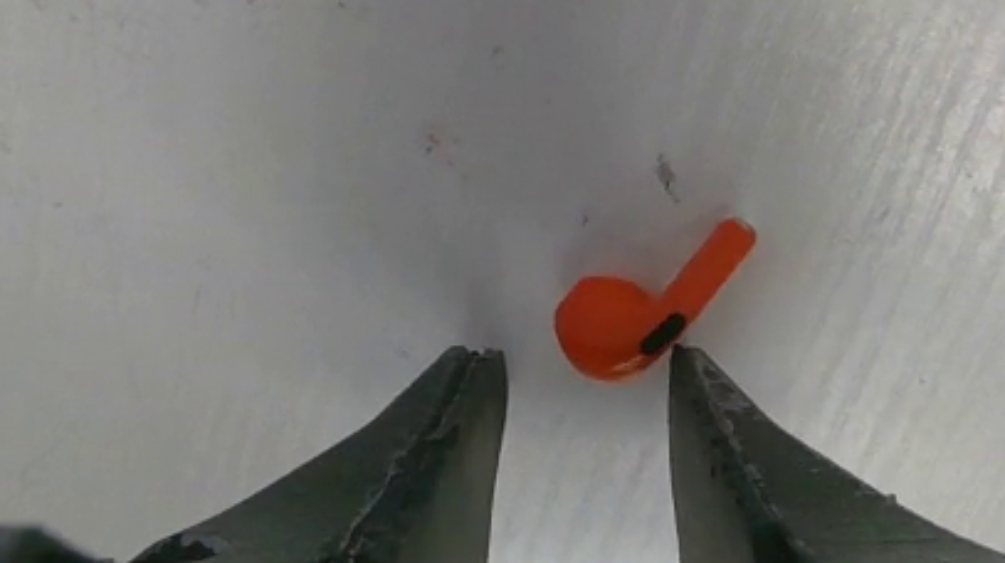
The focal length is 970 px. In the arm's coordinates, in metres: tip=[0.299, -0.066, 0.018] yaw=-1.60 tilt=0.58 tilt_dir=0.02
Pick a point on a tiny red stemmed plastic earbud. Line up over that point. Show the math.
Tiny red stemmed plastic earbud: at (613, 327)
Where the gripper would land: (580, 365)
Gap right in the image ≈ 0.005 m
Gap up in the image ≈ 0.006 m
Image right, in the arm's axes = (cos(yaw), sin(yaw)) = (cos(-1.60), sin(-1.60)) = (-0.029, -1.000)
Image up, in the arm's axes = (-sin(yaw), cos(yaw)) = (1.000, -0.029)
Move = gap right × image right + gap up × image up = 0.005 × (-0.029, -1.000) + 0.006 × (1.000, -0.029) = (0.006, -0.005) m
Goal = tip + move = (0.299, -0.066) + (0.006, -0.005) = (0.305, -0.071) m
Length of the move = √(0.006² + (-0.005)²) = 0.008 m
Lined up before moving (within 0.02 m)? 0.008 < 0.02, so yes
